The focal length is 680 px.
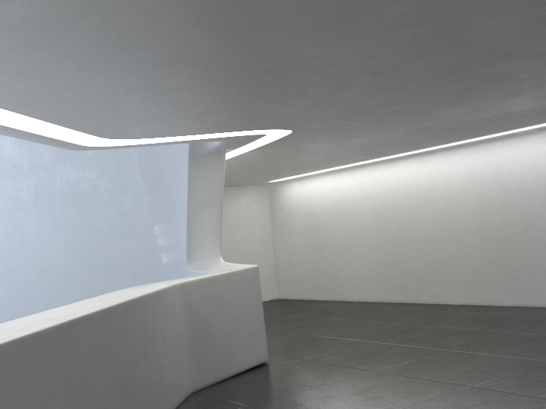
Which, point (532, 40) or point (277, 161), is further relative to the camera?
point (277, 161)

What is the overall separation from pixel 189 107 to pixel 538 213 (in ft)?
32.5

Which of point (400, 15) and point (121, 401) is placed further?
point (121, 401)

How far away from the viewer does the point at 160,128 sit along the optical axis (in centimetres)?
884

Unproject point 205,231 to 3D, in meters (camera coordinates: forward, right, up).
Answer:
(13.40, -1.34, -0.54)

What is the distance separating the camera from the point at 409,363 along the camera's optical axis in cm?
1063

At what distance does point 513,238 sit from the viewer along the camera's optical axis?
15432 millimetres

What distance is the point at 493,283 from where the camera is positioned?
1592 cm

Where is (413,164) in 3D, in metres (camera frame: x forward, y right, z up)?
(17.60, 3.63, 1.03)

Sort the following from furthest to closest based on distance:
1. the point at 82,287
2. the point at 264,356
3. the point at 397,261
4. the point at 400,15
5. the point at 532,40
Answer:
the point at 397,261 → the point at 82,287 → the point at 264,356 → the point at 532,40 → the point at 400,15

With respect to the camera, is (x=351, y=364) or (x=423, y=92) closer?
(x=423, y=92)

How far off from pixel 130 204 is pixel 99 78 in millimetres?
10382

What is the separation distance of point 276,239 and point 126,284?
7304 mm

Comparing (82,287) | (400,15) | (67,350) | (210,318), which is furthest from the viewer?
(82,287)

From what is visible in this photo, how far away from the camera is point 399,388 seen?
29.9ft

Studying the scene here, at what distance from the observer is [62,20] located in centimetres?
436

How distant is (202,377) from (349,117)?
4.55 meters

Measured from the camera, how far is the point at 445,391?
28.6ft

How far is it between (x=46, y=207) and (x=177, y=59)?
12.8 m

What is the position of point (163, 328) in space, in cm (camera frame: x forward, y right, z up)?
(902, -148, -168)

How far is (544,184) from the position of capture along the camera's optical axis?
1477 centimetres

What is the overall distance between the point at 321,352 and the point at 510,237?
5.88 meters

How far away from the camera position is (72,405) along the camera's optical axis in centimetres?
608
